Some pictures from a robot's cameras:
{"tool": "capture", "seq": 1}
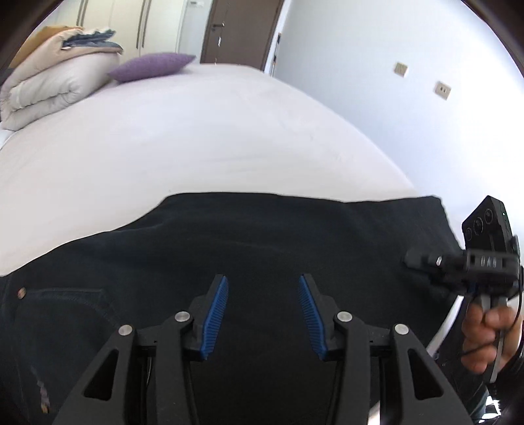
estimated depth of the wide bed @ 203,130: 354 millimetres.
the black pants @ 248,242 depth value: 186 millimetres.
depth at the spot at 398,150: 1142 millimetres.
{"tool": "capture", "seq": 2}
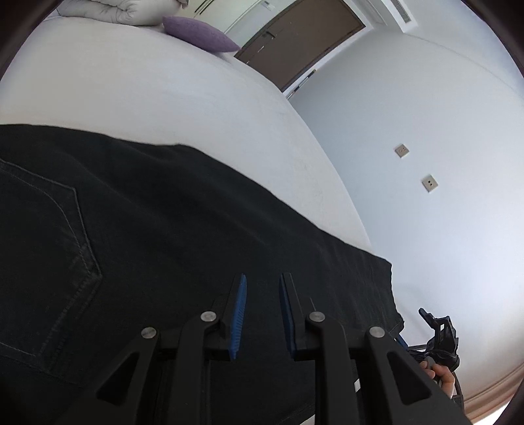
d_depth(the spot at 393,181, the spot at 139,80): 1047 millimetres.
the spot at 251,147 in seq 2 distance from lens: 325 millimetres.
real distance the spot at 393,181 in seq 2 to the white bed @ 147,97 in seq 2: 1587 millimetres.
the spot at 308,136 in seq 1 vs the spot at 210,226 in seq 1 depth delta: 224 millimetres.
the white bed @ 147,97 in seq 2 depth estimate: 217 millimetres.
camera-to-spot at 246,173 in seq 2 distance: 267 millimetres.
